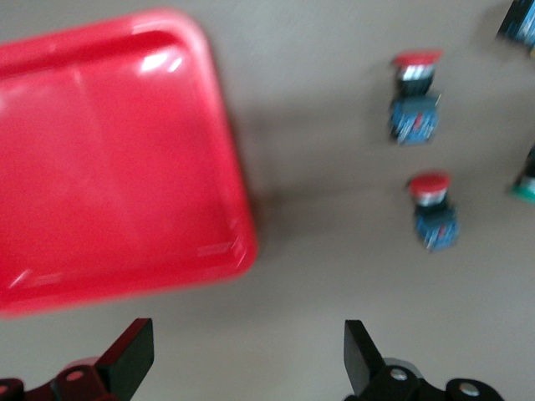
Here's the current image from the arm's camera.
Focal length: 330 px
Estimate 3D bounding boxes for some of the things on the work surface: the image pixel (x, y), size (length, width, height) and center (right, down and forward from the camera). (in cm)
blue bottle with red cap: [414, 116], [8.2, 4.2, 2.2], [13.9, -9.7, 30.7] cm
blue bottle with red cap: [437, 226], [8.2, 4.2, 2.7], [17.7, 1.1, 34.6] cm

